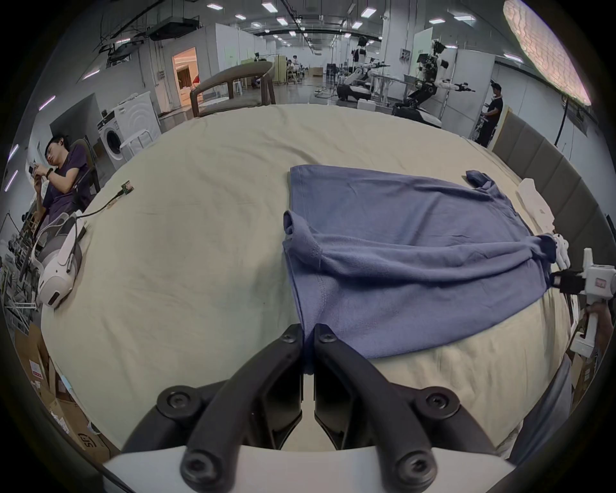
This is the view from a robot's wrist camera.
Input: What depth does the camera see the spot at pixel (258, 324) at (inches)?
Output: 6.3
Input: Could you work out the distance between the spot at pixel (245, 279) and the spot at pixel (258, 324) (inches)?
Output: 2.0
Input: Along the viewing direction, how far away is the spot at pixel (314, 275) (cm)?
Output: 17.0
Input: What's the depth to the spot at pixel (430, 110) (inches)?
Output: 93.2
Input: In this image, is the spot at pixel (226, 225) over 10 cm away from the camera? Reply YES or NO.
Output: YES
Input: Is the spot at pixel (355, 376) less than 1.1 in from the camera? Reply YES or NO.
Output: NO
